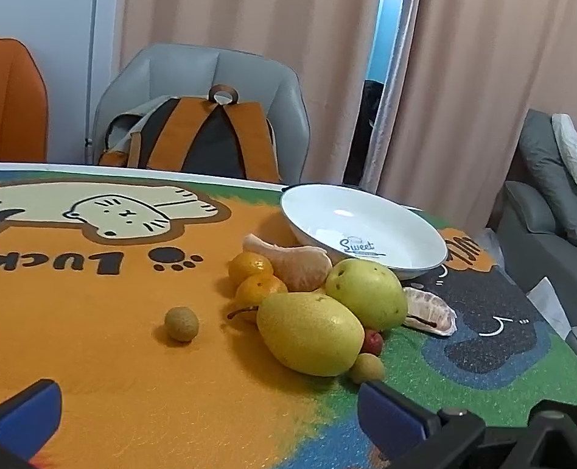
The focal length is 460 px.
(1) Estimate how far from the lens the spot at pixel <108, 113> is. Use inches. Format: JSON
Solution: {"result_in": 35.8}
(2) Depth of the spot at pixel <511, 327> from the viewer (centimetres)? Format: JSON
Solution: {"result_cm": 47.7}
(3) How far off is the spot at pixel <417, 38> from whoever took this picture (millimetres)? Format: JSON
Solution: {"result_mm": 1666}
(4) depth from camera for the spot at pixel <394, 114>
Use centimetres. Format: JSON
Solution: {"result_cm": 180.2}
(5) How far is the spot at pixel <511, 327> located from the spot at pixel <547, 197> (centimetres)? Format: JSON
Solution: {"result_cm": 185.5}
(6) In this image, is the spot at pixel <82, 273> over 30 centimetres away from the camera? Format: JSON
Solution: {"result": true}
